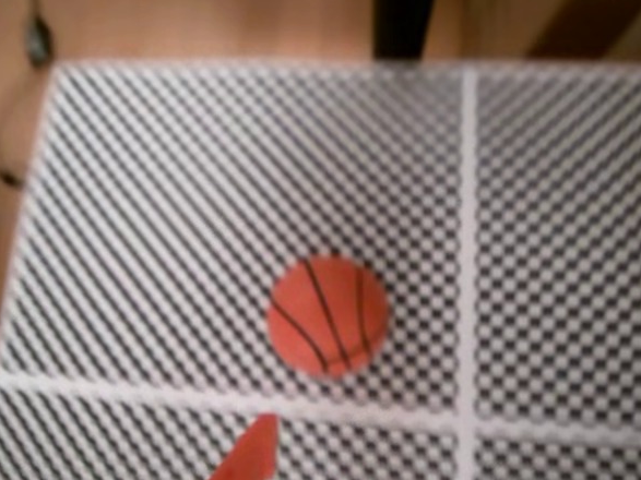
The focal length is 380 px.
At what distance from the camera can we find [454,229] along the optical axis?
0.693ft

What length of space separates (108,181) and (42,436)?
0.150 metres

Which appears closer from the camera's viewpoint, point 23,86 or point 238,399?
point 238,399

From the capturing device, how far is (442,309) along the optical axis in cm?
20.6

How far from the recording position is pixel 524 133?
0.710ft

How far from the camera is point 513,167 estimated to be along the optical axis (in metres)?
0.214

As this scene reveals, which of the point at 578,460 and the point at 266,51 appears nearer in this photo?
the point at 578,460

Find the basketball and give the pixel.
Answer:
(328,315)

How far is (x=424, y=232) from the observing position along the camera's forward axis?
213 mm

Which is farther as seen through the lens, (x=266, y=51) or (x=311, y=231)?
(x=266, y=51)

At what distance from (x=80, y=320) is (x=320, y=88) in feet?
0.644

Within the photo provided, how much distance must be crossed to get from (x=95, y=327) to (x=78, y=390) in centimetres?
3.5

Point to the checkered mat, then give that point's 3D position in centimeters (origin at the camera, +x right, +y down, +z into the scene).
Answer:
(546, 224), at (12.5, -0.9, 20.9)

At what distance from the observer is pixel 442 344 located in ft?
0.667

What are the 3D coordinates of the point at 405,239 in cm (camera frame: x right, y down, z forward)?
(4.8, 0.0, 21.3)

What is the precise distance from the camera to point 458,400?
199mm

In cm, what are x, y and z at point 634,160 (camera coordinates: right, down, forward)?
(17.7, -4.5, 21.0)

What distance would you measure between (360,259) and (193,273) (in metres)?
0.097

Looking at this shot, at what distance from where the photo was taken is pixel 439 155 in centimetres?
21.9
